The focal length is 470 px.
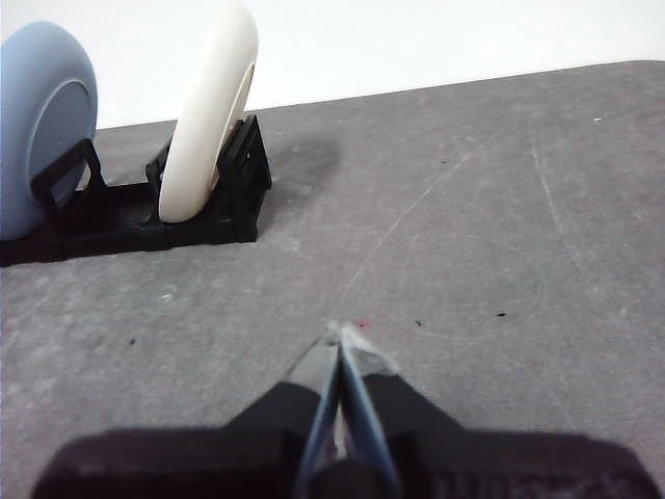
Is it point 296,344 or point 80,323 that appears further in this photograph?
point 80,323

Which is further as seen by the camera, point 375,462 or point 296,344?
point 296,344

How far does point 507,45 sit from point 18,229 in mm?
671

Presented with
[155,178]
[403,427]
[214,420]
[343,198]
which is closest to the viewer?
[403,427]

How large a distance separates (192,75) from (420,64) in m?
0.48

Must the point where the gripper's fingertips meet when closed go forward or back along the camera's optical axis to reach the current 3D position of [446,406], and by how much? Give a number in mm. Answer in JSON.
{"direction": "forward", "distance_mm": 117}

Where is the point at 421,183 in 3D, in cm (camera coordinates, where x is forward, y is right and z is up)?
(46.9, 8.1, 6.5)

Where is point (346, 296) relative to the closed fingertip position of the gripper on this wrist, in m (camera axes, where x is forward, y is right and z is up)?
(0.204, 0.004, -0.009)

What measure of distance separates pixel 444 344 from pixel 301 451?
228 mm

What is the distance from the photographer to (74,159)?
0.46 metres

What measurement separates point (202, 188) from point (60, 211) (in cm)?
17.3

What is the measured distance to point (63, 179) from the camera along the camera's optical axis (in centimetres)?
45.0

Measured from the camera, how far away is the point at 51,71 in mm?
373

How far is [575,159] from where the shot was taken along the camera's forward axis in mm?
464

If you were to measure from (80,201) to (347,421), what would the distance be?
45.7cm

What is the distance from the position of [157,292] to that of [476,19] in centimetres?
59.2

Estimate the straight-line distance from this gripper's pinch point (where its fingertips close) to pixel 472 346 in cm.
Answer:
17.2

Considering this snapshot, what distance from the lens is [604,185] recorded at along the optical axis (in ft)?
1.37

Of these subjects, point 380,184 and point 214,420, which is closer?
point 214,420

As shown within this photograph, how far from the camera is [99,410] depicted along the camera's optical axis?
0.918ft

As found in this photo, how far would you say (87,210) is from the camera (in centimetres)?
47.7

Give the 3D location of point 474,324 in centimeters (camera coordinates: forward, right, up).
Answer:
(29.8, 8.5, -4.9)

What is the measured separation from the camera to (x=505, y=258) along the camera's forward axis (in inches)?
13.76

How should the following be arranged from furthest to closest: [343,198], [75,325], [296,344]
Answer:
[343,198] → [75,325] → [296,344]

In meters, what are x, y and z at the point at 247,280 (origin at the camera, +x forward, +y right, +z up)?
(0.370, -0.074, -0.025)

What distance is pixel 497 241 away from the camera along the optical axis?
369 millimetres

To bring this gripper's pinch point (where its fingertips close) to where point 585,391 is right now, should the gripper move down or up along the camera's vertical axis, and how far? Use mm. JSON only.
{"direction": "down", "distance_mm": 49}
